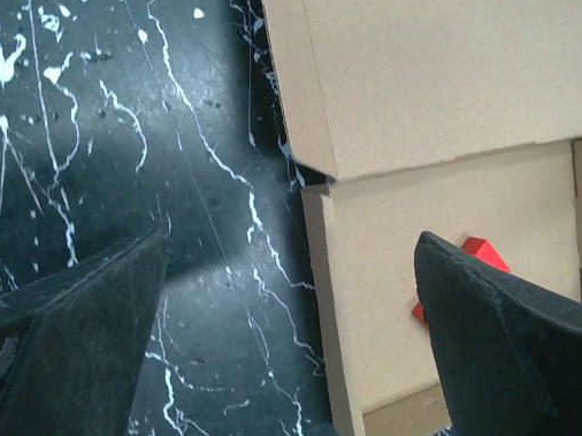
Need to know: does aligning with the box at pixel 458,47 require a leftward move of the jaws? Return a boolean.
false

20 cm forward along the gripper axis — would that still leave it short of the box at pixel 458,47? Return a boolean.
false

